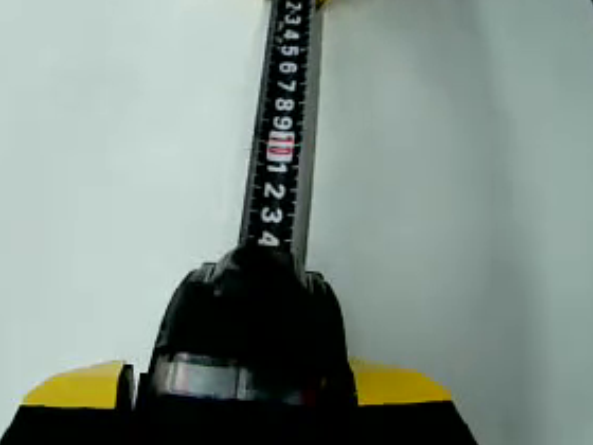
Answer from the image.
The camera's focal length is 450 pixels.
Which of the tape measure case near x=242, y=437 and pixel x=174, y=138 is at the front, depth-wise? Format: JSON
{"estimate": "tape measure case near x=242, y=437"}
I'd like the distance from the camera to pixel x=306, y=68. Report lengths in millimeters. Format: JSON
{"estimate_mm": 201}
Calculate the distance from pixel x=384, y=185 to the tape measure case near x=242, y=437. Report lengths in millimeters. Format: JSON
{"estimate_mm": 131}
